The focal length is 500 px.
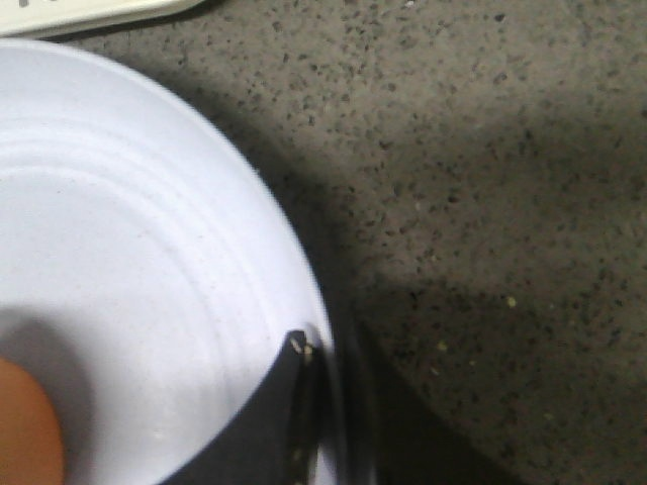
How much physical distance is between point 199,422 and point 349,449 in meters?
0.056

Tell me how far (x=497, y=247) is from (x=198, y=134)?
0.086m

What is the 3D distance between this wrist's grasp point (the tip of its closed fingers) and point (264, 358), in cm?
2.5

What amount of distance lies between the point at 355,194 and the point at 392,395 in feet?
0.247

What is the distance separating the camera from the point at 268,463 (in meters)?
0.066

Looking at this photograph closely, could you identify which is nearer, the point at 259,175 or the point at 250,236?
the point at 250,236

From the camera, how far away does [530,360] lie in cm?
13.2

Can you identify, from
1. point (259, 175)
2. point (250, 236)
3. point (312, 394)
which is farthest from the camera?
point (259, 175)

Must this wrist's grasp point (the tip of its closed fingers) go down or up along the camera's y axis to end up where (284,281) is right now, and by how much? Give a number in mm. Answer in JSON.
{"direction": "up", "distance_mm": 19}

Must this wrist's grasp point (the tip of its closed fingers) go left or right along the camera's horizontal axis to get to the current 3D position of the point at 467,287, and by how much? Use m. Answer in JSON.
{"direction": "right", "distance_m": 0.038}

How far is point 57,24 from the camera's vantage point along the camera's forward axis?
6.50 inches

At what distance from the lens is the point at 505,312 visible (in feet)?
0.443

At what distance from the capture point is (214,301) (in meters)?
0.143

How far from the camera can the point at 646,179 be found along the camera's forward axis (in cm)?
13.3

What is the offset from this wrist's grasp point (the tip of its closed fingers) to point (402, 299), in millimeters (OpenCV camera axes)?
(20, -13, 24)

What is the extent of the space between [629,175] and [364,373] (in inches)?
3.76

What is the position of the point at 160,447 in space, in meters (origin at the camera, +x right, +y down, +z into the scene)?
(-0.045, 0.061, 0.143)

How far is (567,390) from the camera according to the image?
0.129 meters

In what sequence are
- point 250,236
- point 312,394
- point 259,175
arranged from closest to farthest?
point 312,394 → point 250,236 → point 259,175

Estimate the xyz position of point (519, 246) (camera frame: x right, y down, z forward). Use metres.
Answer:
(0.054, 0.004, 0.137)

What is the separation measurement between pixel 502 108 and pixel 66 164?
13.3 cm

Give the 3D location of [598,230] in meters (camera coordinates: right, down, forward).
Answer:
(0.074, 0.000, 0.134)

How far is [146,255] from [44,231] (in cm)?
3.6

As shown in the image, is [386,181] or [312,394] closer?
[312,394]

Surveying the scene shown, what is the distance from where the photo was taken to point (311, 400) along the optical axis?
87 mm

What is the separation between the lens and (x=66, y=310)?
15.4 centimetres
